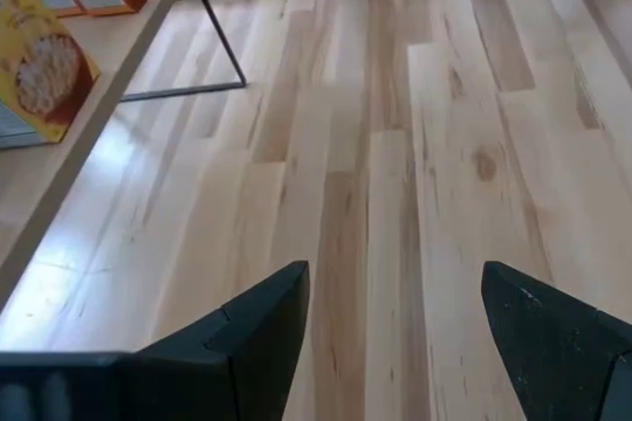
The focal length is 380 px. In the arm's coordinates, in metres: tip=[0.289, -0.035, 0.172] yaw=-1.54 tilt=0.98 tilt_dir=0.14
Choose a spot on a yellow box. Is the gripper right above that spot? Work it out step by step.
Yellow box: at (45, 71)
Spot straight below the gripper: (425, 398)
Gap right in the image ≈ -0.202 m
Gap up in the image ≈ 0.150 m
Image right, in the arm's axes = (cos(yaw), sin(yaw)) = (cos(-1.54), sin(-1.54)) = (0.031, -1.000)
Image up, in the arm's axes = (-sin(yaw), cos(yaw)) = (1.000, 0.031)
Move = gap right × image right + gap up × image up = -0.202 × (0.031, -1.000) + 0.150 × (1.000, 0.031) = (0.144, 0.207) m
Target = tip + move = (0.289, -0.035) + (0.144, 0.207) = (0.433, 0.172) m
Length of the move = √(0.144² + 0.207²) = 0.252 m
Lined up (within 0.02 m)? 0.252 ≥ 0.02, so no
